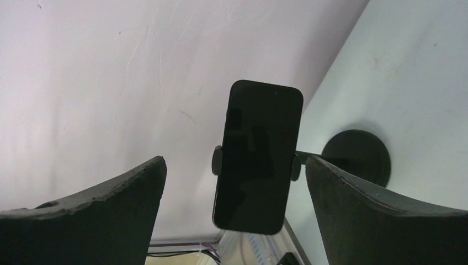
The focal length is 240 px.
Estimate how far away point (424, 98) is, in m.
0.291
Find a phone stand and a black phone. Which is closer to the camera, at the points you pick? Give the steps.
Phone stand: pixel (355, 151), depth ≈ 34.7 cm
Black phone: pixel (264, 113), depth ≈ 22.7 cm
Comparison: 22.7 < 34.7
Answer: black phone
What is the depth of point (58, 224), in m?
0.062
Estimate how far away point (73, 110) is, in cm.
40.0
